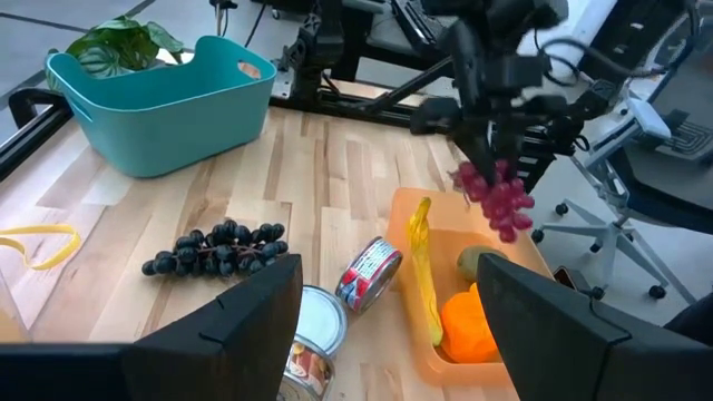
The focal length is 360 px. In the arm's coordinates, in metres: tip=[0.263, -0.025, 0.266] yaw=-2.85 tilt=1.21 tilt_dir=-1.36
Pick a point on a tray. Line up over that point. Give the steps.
Tray: at (414, 339)
Spot straight below the gripper: below the picture
Gap right in the picture ≈ 0.109 m
Gap up in the picture ≈ 0.131 m
Picture right, in the arm's axes = (cos(yaw), sin(yaw)) = (cos(-2.85), sin(-2.85)) = (-0.958, -0.287)
Picture up, in the arm's axes = (-sin(yaw), cos(yaw)) = (0.287, -0.958)
Move = gap right × picture right + gap up × picture up = 0.109 × (-0.958, -0.287) + 0.131 × (0.287, -0.958) = (-0.067, -0.157) m
Goal = tip + move = (0.263, -0.025) + (-0.067, -0.157) = (0.196, -0.182) m
Length of the move = √((-0.067)² + (-0.157)²) = 0.171 m
Lined up already (within 0.02 m)? 0.171 ≥ 0.02, so no
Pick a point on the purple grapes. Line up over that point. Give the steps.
Purple grapes: at (498, 201)
Spot straight below the gripper: below the picture
Gap right in the picture ≈ 0.182 m
Gap up in the picture ≈ 0.243 m
Picture right, in the arm's axes = (cos(yaw), sin(yaw)) = (cos(-2.85), sin(-2.85)) = (-0.958, -0.287)
Picture up, in the arm's axes = (-sin(yaw), cos(yaw)) = (0.287, -0.958)
Move = gap right × picture right + gap up × picture up = 0.182 × (-0.958, -0.287) + 0.243 × (0.287, -0.958) = (-0.105, -0.285) m
Goal = tip + move = (0.263, -0.025) + (-0.105, -0.285) = (0.158, -0.310) m
Length of the move = √((-0.105)² + (-0.285)²) = 0.304 m
Lined up already (within 0.02 m)? 0.304 ≥ 0.02, so no
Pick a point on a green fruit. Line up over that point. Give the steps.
Green fruit: at (468, 264)
Spot straight below the gripper: below the picture
Gap right in the picture ≈ 0.196 m
Gap up in the picture ≈ 0.245 m
Picture right, in the arm's axes = (cos(yaw), sin(yaw)) = (cos(-2.85), sin(-2.85)) = (-0.958, -0.287)
Picture up, in the arm's axes = (-sin(yaw), cos(yaw)) = (0.287, -0.958)
Move = gap right × picture right + gap up × picture up = 0.196 × (-0.958, -0.287) + 0.245 × (0.287, -0.958) = (-0.117, -0.291) m
Goal = tip + move = (0.263, -0.025) + (-0.117, -0.291) = (0.146, -0.316) m
Length of the move = √((-0.117)² + (-0.291)²) = 0.314 m
Lined up already (within 0.02 m)? 0.314 ≥ 0.02, so no
